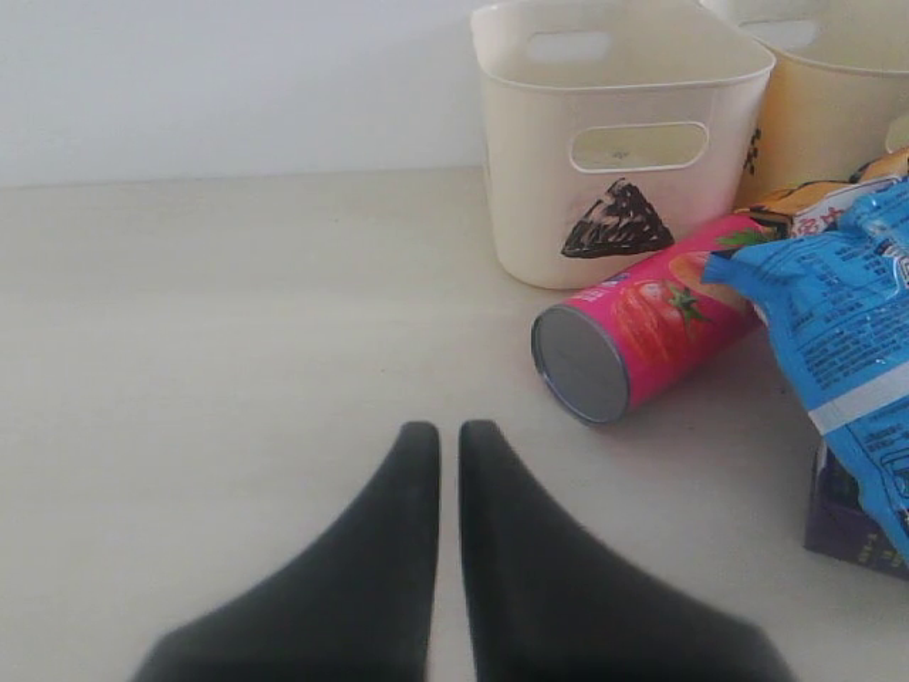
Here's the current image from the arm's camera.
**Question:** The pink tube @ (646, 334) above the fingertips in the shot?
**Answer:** Yes.

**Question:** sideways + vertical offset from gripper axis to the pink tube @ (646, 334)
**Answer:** Right by 3.7in and down by 2.4in.

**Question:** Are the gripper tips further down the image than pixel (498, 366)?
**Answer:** Yes.

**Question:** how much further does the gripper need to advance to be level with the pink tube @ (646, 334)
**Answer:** Around 8.7in.

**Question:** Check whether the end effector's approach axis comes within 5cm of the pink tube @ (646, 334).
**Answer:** No.

